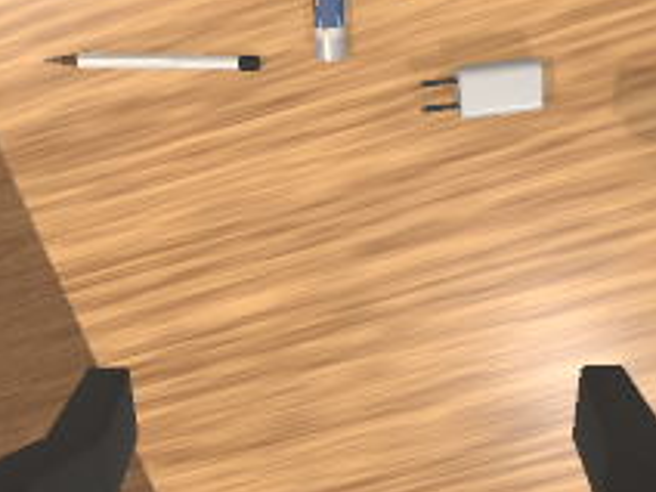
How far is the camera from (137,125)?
0.444 m

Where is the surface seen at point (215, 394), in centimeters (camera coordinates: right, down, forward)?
(-6.5, 8.5, 51.0)

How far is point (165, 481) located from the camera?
533mm

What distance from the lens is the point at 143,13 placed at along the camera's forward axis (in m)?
0.422

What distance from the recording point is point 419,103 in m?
0.445

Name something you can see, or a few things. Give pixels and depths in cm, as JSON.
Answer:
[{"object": "charger", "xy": [493, 88], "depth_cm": 42.5}, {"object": "battery", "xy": [329, 4], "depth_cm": 41.0}, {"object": "pencil", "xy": [159, 60], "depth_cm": 42.4}]

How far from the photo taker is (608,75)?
0.444 meters

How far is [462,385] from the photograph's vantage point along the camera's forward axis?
51.4 cm

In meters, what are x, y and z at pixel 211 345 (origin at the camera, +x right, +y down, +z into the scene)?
(-0.065, 0.055, 0.496)

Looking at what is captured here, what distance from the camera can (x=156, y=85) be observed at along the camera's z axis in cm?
43.6

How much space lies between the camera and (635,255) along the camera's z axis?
1.590 feet
